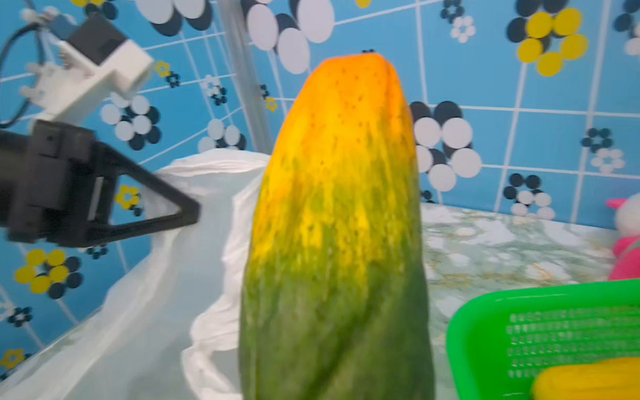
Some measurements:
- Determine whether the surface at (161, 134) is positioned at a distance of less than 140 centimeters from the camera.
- Yes.
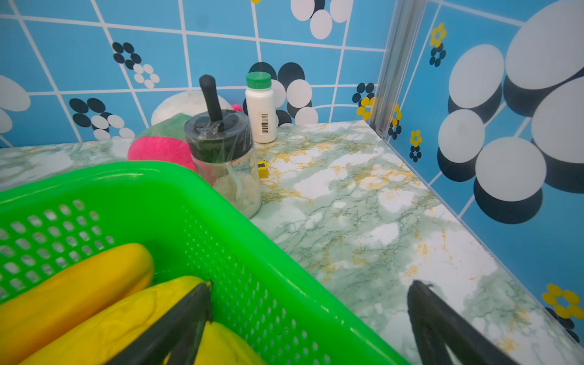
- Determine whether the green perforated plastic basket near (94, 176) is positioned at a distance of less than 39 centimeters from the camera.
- Yes.
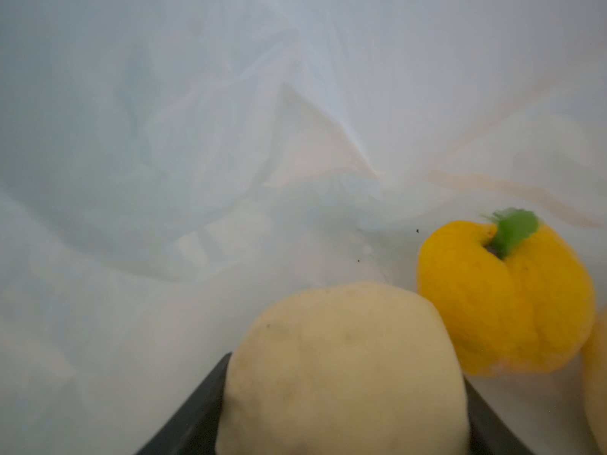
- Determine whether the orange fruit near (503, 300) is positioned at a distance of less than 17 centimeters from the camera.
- Yes.
